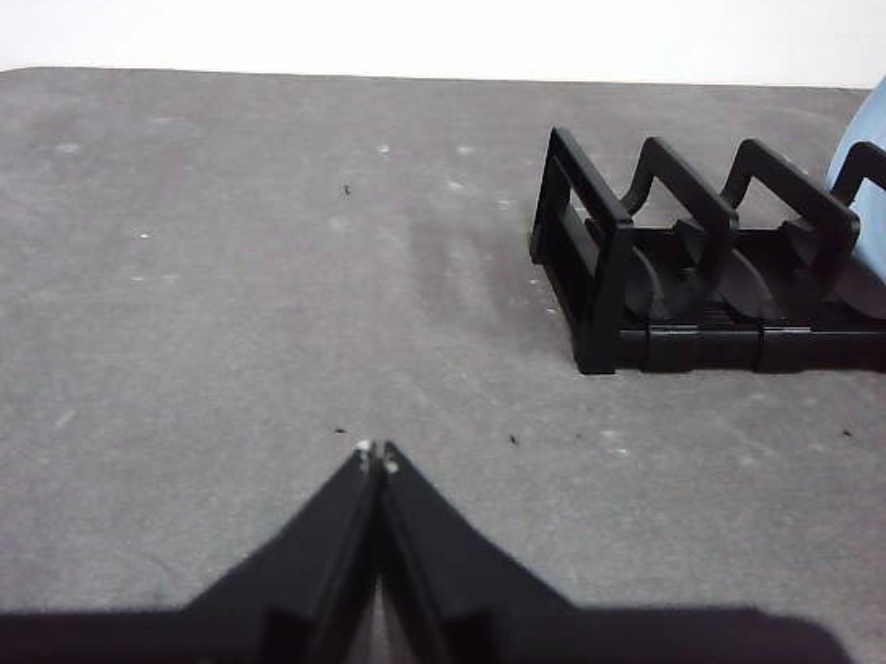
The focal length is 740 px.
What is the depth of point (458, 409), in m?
0.328
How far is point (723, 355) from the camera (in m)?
0.358
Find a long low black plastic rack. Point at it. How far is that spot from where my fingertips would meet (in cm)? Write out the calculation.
Where the fingertips would meet: pixel (376, 467), depth ≈ 13.3 cm
Long low black plastic rack: pixel (707, 292), depth ≈ 34.5 cm
Forward = object depth - fingertip depth = 34.5 - 13.3 = 21.2 cm
Right of the fingertips ≈ 15.3 cm
Down from the fingertips ≈ -3.9 cm
Total distance = √(forward² + right² + down²) = √(21.2² + 15.3² + (-3.9)²) = 26.4 cm
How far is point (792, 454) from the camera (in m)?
0.313
